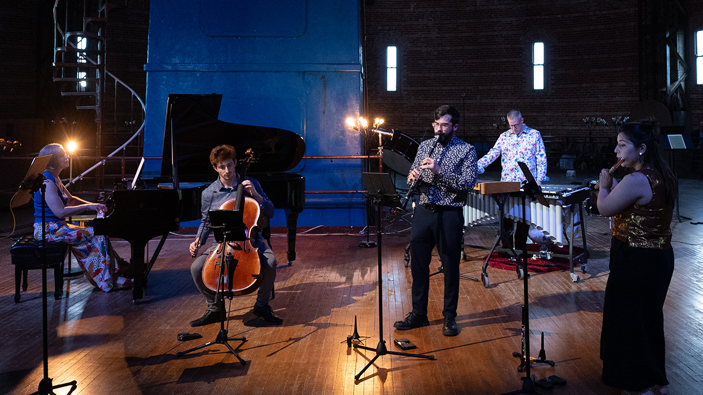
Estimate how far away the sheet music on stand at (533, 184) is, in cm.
334.6
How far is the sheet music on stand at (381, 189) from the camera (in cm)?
473.4
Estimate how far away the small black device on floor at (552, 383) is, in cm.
353.5
